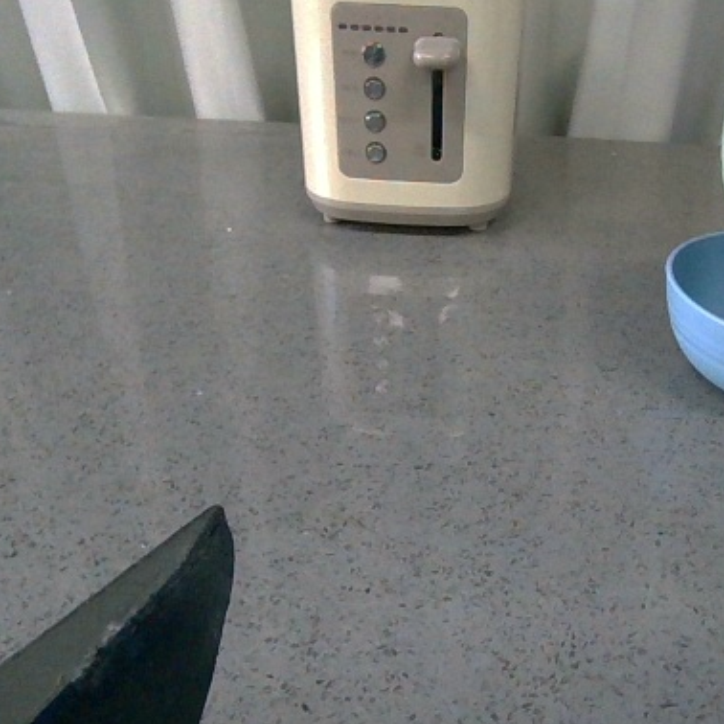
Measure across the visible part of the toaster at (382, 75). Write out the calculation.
True size ≈ 14.3 cm
Edges: (298, 72), (516, 82)
Size in pixels = √((516 − 298)² + (82 − 72)²) = 218 px
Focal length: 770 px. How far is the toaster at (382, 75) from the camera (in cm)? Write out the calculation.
Depth = focal length × true size / size in pixels = 770 × 14.3 / 218 = 50.5 cm
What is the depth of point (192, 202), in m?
0.602
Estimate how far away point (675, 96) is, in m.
0.763
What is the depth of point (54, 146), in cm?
70.8
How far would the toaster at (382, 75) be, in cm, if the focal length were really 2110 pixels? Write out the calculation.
Depth = focal length × true size / size in pixels = 2110 × 14.3 / 218 = 138.4 cm
